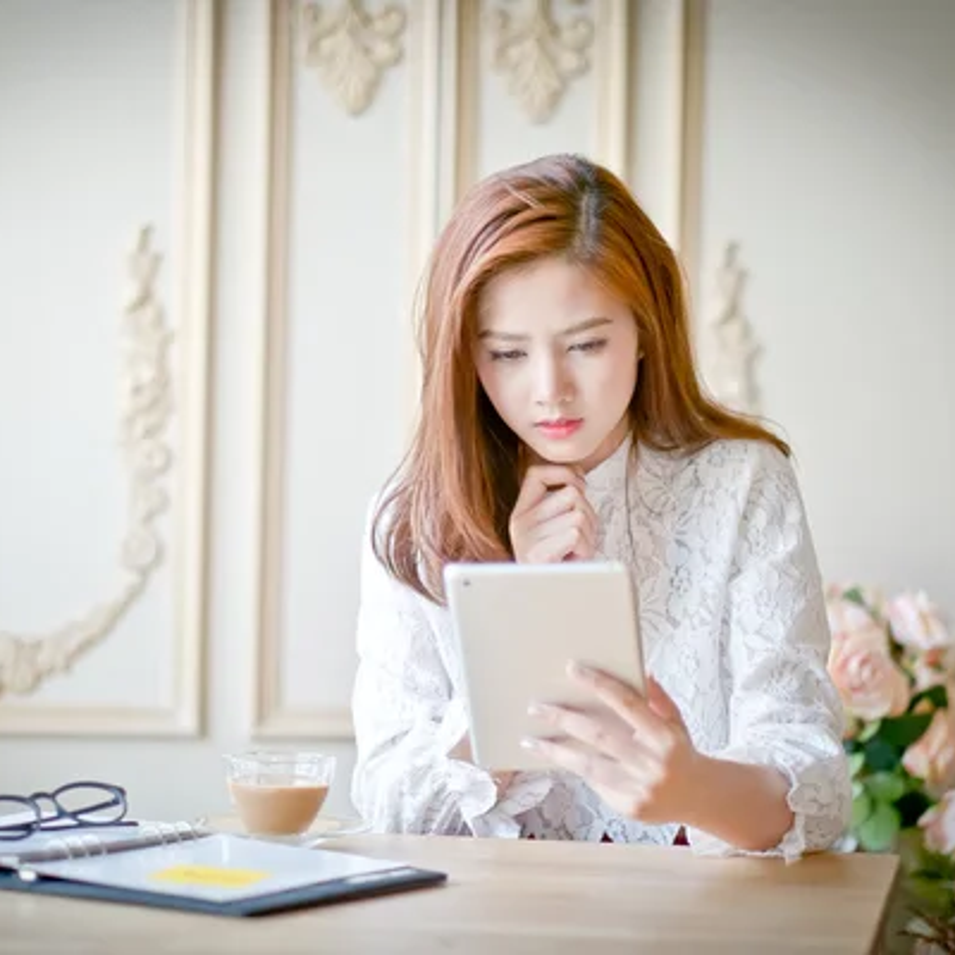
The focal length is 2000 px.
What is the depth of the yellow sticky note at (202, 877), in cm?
161.4
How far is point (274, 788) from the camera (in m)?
1.874
